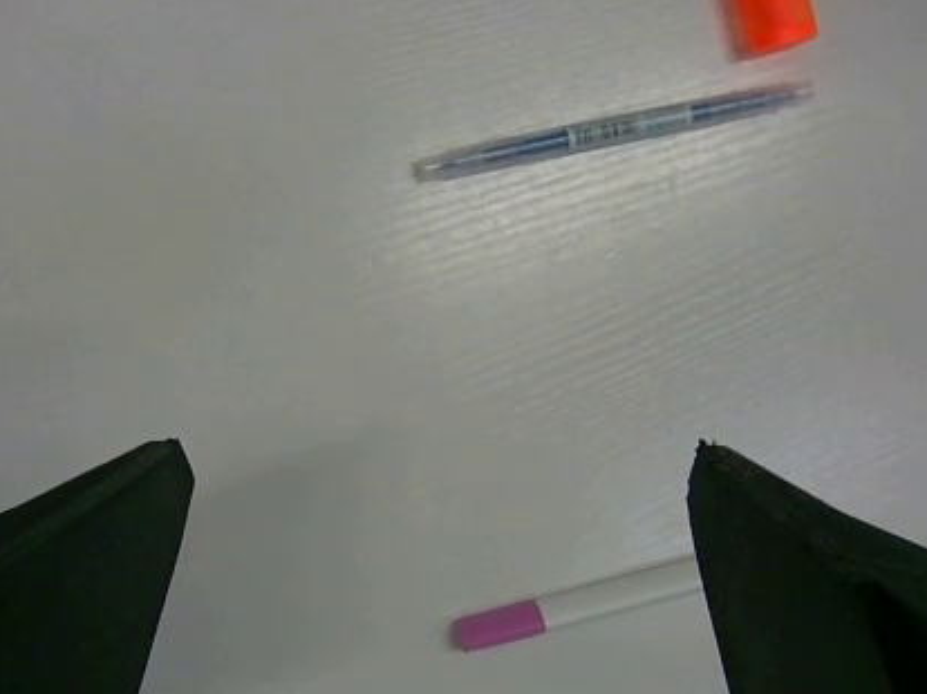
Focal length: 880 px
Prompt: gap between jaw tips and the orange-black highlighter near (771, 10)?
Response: From the end effector fingertips to the orange-black highlighter near (771, 10) it is 25.0cm.

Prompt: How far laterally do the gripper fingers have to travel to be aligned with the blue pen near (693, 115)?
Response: Lining my fingers up with the blue pen near (693, 115) takes a sideways move of 9.1cm to the right.

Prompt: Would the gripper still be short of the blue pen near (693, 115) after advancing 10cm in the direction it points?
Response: Yep.

